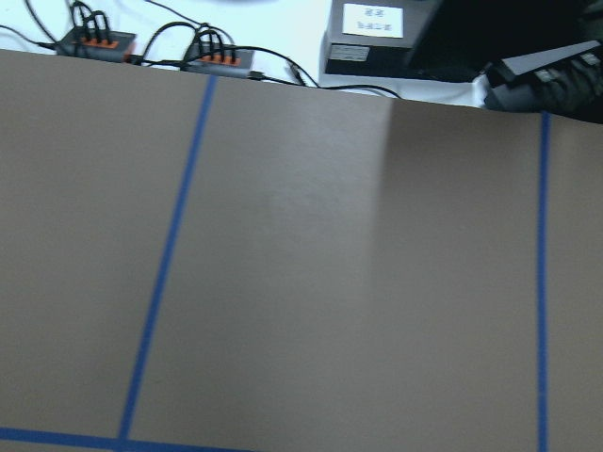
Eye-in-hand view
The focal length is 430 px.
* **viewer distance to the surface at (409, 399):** 422 mm
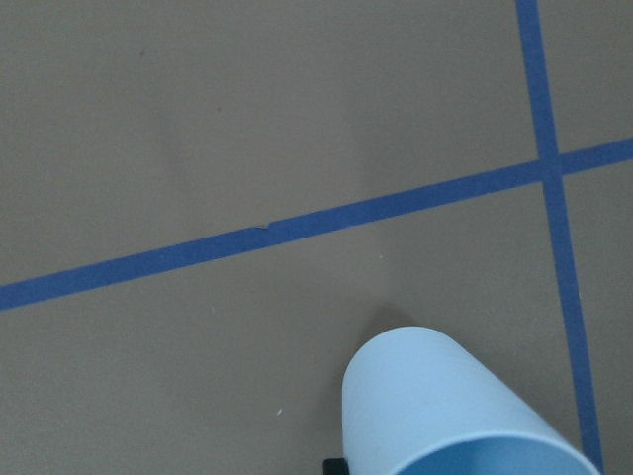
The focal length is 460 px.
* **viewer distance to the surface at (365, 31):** 193 mm
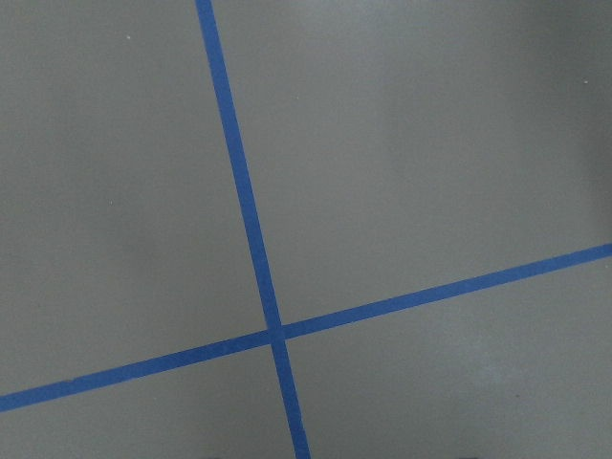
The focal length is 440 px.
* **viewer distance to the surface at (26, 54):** 269 mm
